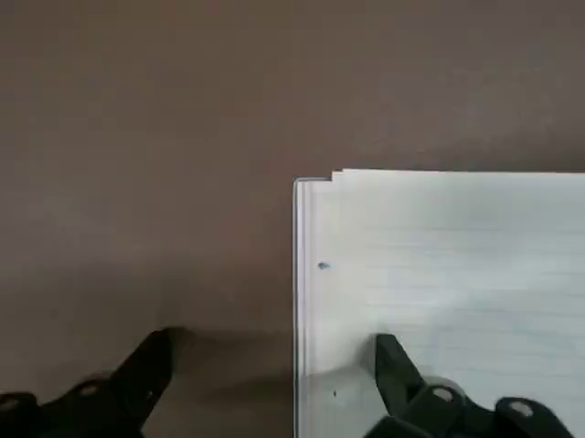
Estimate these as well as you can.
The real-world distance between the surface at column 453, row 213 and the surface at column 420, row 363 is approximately 6.2 cm.
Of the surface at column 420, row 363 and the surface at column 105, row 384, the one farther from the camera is the surface at column 420, row 363.
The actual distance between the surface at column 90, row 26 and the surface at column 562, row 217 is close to 20.9 cm.
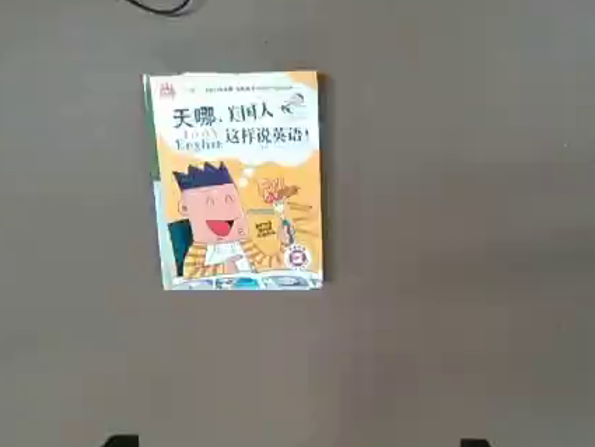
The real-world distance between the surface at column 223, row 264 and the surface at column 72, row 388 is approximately 27.1 cm.
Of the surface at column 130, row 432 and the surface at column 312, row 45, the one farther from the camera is the surface at column 130, row 432.
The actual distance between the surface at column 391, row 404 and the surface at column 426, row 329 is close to 10.9 cm.
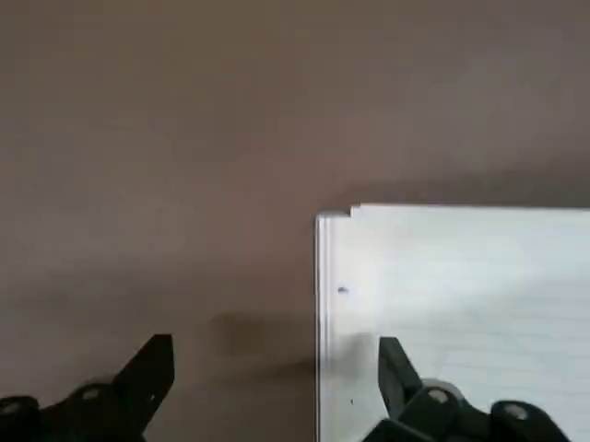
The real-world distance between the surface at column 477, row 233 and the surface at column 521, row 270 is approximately 2.5 cm.
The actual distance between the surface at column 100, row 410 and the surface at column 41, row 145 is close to 14.7 cm.
